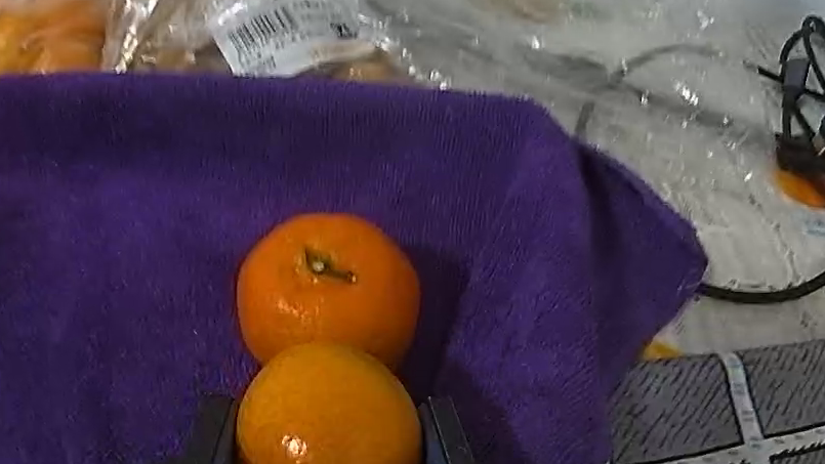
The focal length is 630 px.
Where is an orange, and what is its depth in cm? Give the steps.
Location: (325, 423)
Edge pixels: (237, 434), (420, 434)
Size in pixels = 420 - 237 = 183 px
Actual size ~ 3.1 cm
Distance = focal length * actual size / size in pixels = 630 * 3.1 / 183 = 10.7 cm
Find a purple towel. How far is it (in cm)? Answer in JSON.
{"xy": [23, 331], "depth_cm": 16.8}
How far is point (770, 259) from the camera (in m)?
0.169
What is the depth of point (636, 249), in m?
0.163
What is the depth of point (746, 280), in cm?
16.5
